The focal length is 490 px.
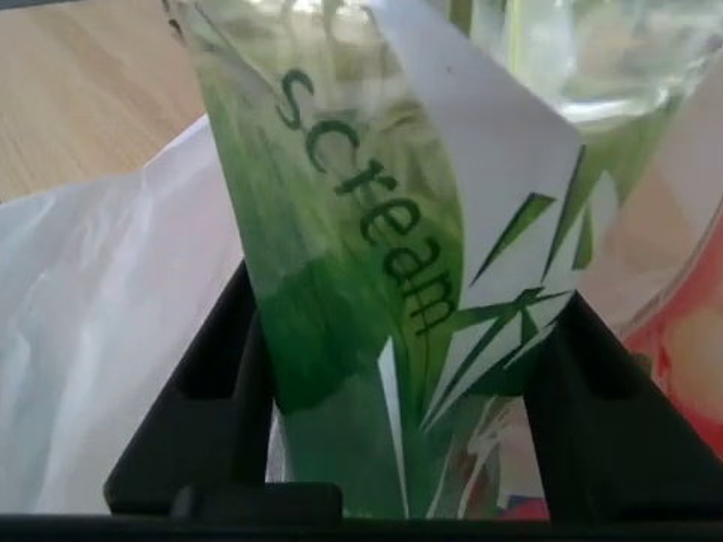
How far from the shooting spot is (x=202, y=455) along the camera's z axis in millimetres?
70

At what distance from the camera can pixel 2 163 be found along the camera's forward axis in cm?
30.6

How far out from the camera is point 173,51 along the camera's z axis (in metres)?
0.44

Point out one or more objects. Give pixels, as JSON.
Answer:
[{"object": "green bottle", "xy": [404, 258]}]

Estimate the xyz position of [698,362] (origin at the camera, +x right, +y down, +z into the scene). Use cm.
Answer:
(8.3, 2.3, 12.2)

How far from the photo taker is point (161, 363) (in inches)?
6.33

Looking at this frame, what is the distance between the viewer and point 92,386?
14.4 centimetres

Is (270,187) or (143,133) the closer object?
(270,187)

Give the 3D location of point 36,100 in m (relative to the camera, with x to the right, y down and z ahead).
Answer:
(-0.247, -0.130, 0.371)

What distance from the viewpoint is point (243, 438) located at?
7.5 centimetres

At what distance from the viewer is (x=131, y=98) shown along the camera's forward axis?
373 millimetres

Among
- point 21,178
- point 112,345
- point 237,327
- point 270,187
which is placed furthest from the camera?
point 21,178

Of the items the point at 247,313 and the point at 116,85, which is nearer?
the point at 247,313

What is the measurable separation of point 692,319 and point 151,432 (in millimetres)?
124

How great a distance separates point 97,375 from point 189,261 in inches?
1.96

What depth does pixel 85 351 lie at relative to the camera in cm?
14.7

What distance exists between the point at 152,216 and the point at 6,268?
48 mm

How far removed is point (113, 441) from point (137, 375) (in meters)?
0.02
